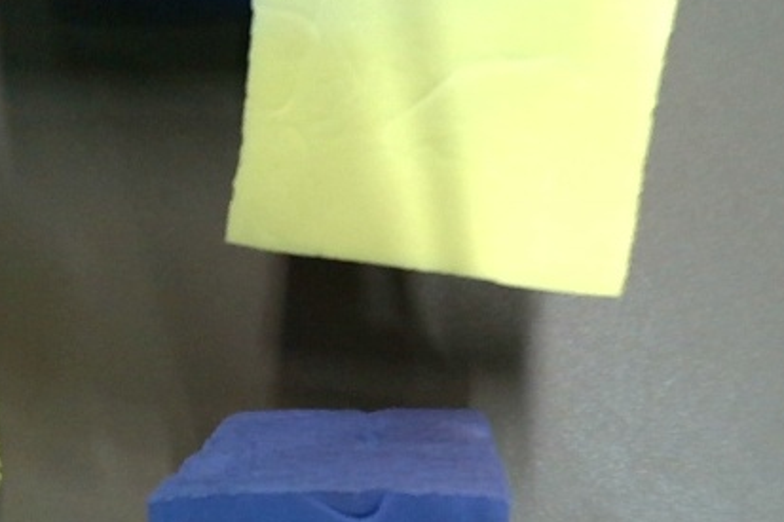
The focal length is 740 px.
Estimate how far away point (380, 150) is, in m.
0.110
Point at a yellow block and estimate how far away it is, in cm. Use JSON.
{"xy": [460, 25], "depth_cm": 10.6}
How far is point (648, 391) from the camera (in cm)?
17.5
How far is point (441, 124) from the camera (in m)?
0.109
